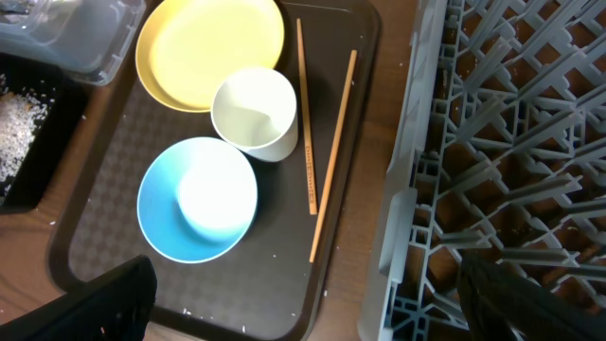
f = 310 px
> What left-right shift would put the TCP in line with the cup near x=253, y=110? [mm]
52 millimetres left
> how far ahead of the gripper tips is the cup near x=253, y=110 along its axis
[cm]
25.4 centimetres
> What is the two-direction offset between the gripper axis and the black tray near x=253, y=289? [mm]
48 millimetres left, 166 millimetres down
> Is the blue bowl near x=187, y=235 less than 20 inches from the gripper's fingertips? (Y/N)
Y
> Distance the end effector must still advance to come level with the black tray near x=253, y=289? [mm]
158 millimetres
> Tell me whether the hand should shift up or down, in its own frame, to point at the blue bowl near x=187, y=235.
down
